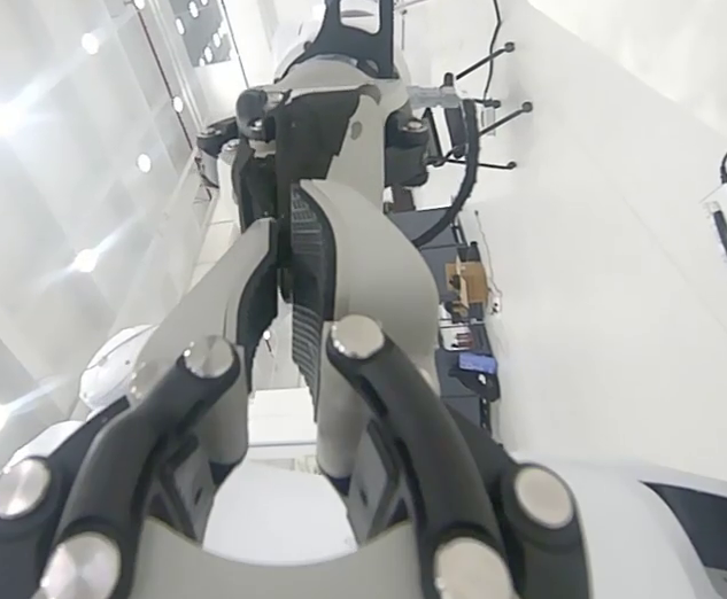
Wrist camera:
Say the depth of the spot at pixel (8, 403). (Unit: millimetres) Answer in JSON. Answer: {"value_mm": 4239}
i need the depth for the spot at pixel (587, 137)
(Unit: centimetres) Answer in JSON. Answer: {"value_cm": 217.4}
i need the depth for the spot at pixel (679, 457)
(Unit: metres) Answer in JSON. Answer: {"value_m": 1.962}
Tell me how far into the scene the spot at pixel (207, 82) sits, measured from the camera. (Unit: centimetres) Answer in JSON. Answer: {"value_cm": 679.4}
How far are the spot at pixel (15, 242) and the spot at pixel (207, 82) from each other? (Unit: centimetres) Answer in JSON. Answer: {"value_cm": 381.1}
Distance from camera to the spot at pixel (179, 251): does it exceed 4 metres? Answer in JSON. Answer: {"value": true}
